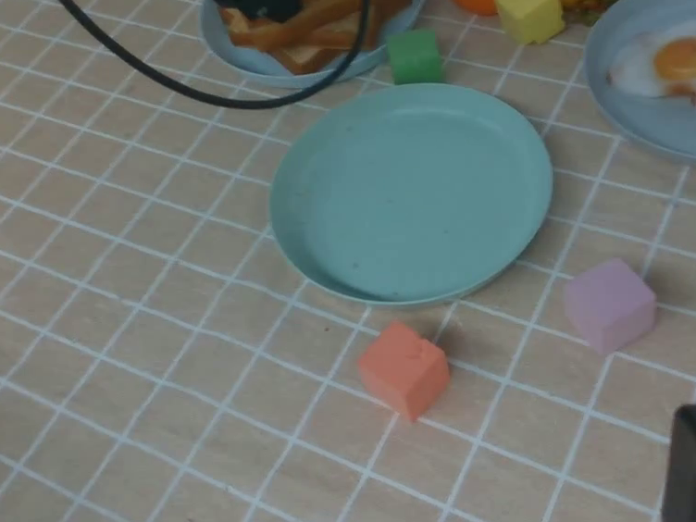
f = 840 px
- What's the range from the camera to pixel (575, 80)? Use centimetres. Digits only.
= 60.2
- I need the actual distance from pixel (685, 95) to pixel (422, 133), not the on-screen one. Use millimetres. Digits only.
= 181
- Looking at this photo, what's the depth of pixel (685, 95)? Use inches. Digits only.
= 22.2
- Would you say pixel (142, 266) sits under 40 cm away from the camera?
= No
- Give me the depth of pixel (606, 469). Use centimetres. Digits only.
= 43.3
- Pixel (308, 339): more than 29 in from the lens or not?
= No
